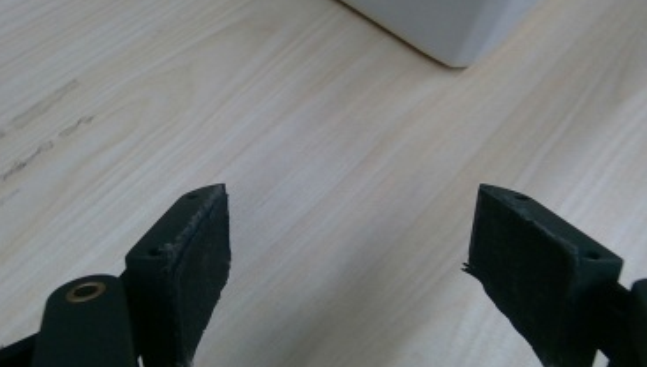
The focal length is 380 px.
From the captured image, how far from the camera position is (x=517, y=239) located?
0.085 meters

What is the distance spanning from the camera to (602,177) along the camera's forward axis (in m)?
0.189

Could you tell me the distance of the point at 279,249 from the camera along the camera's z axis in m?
0.173

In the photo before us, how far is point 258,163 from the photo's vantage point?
190 mm

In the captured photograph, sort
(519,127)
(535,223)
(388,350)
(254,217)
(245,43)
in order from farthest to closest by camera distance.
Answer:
(245,43)
(519,127)
(254,217)
(388,350)
(535,223)

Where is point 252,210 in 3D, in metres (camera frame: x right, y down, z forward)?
(-0.033, 0.013, 0.180)

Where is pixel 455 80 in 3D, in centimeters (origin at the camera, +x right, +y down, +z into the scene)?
(7.2, -5.7, 21.1)

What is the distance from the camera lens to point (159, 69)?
212 mm

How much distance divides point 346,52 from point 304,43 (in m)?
0.025

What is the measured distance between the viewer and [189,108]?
20.2cm

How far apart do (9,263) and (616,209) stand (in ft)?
0.924

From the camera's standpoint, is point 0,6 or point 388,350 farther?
point 0,6

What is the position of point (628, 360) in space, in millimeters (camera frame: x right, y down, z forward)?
(51, 30, 65)

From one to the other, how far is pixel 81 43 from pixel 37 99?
0.042m

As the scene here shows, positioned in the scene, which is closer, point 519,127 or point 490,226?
point 490,226

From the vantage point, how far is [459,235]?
0.579 ft

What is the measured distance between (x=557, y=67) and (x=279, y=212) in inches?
6.89

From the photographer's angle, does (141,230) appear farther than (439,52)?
No

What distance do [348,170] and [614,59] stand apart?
16.9 cm

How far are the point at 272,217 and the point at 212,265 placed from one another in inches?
3.65

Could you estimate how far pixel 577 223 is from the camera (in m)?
0.180

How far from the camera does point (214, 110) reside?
0.662 ft

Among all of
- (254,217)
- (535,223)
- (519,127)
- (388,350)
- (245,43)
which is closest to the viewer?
(535,223)
